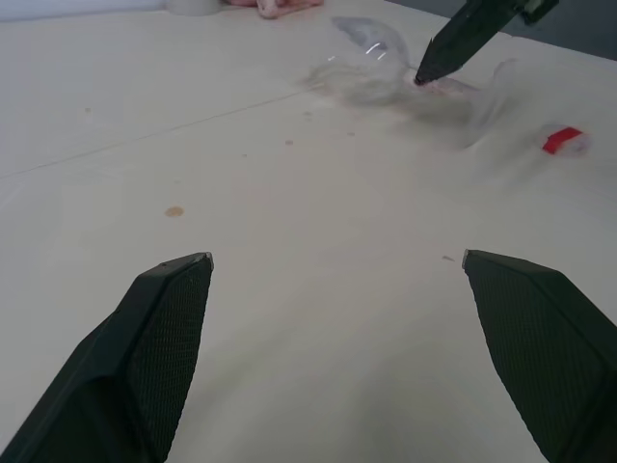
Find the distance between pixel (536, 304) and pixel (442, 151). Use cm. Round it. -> 24 centimeters
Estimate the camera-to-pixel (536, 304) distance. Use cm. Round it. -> 7 centimeters
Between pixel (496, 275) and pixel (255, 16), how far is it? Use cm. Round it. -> 58 centimeters
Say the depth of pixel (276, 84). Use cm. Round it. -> 36 centimeters
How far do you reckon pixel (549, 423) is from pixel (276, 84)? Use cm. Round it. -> 35 centimeters
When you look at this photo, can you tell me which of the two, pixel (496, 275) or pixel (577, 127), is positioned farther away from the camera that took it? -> Pixel (577, 127)
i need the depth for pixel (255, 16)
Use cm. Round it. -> 55 centimeters
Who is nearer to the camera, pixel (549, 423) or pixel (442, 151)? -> Pixel (549, 423)
